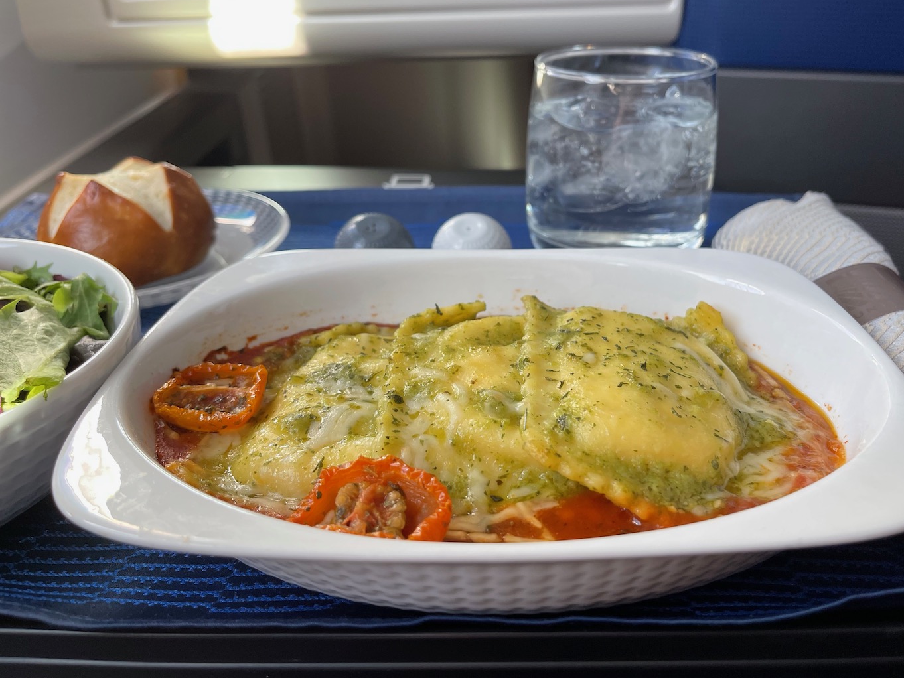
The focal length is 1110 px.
The real-world length of the ravioli dish seen at <496, 426> comes to approximately 18 centimetres.
Of the ravioli dish seen at <496, 426> and the napkin band, the one farther from the camera is the napkin band.
A gripper closing on the drinking glass needs an opening of about 7 centimetres.
The real-world distance between the ravioli dish seen at <496, 426> and the drinking glass seen at <621, 148> is approximately 15 centimetres.
